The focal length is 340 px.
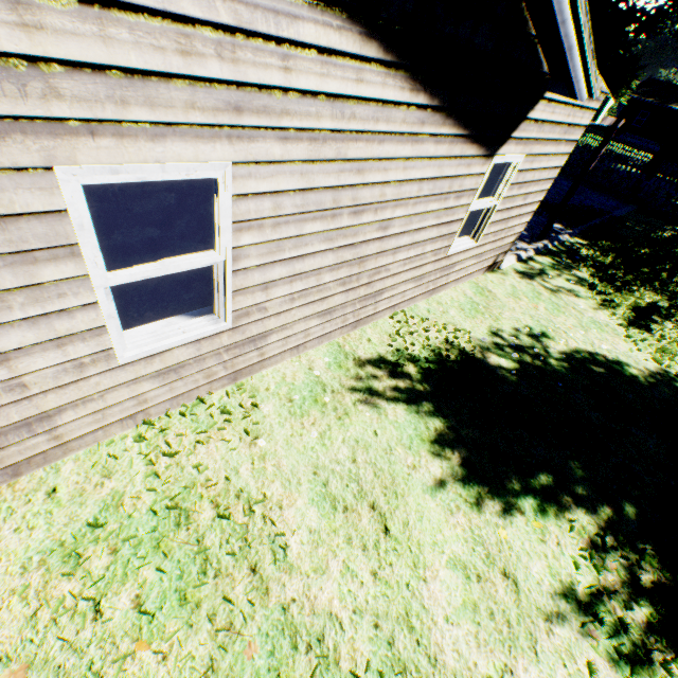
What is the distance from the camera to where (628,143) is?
144 feet

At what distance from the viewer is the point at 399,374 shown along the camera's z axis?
4.90 metres

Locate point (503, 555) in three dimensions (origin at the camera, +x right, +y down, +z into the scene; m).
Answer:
(1.64, 2.16, 3.38)

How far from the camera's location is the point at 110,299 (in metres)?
2.54

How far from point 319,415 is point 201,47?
11.2 feet

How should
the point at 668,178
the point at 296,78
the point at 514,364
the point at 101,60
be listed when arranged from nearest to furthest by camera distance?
1. the point at 101,60
2. the point at 296,78
3. the point at 514,364
4. the point at 668,178

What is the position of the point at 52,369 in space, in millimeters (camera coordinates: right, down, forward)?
(-2151, 227, 2545)

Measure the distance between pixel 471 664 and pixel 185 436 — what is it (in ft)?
10.6

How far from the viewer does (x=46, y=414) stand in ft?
9.03

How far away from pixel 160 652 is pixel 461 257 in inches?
256

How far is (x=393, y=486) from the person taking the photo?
12.0ft

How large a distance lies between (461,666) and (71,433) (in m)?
3.82

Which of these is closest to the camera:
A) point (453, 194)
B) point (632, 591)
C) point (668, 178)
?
point (632, 591)

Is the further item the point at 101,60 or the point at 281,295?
the point at 281,295

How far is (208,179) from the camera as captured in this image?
8.31 meters

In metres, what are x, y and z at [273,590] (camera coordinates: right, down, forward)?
(-0.54, 2.07, 2.79)

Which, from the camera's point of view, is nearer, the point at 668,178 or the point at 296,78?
the point at 296,78

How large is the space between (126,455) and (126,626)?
138 centimetres

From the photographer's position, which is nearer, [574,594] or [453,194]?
[574,594]

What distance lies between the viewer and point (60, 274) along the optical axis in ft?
7.16

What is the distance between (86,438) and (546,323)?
7585mm

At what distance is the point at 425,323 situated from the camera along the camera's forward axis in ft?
19.5

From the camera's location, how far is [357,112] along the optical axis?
2.87 meters
